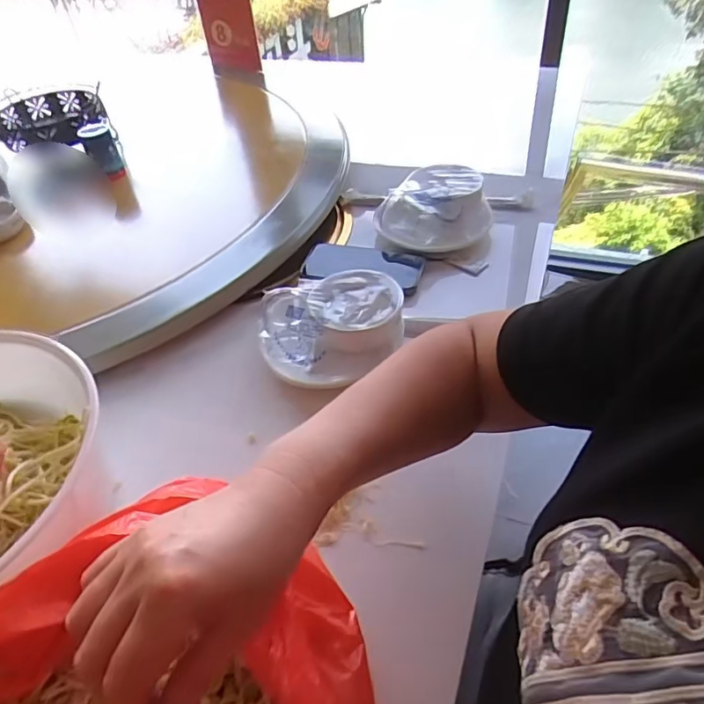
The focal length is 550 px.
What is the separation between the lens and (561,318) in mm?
339

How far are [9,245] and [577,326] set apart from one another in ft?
2.534

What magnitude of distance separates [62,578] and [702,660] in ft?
1.123

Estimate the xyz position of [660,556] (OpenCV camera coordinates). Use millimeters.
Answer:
(124, 82, 221)

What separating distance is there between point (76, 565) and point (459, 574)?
267mm

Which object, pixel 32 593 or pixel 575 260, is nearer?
pixel 32 593

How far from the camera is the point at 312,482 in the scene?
0.910ft

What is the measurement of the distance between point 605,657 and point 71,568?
306 mm

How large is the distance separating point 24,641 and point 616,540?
0.335 m

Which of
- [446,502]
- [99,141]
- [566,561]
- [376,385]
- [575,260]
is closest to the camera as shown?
[566,561]

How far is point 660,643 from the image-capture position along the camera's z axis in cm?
21.3

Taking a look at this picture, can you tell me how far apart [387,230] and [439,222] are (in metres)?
0.078

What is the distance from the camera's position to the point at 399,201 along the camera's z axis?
0.724 meters

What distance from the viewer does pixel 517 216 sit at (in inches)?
30.81

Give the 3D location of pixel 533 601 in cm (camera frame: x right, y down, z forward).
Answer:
(8.9, 12.2, 26.9)

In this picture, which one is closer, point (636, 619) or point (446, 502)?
point (636, 619)

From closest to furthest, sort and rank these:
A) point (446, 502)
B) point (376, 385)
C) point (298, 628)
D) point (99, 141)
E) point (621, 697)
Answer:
point (621, 697)
point (298, 628)
point (376, 385)
point (446, 502)
point (99, 141)

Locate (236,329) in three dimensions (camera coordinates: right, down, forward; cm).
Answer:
(-14.1, -2.7, 67.1)

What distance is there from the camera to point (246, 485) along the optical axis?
27.8 centimetres

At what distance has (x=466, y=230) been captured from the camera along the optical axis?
716 mm

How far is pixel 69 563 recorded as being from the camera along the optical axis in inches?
13.68

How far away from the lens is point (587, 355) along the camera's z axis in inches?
13.27

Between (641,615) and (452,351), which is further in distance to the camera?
(452,351)
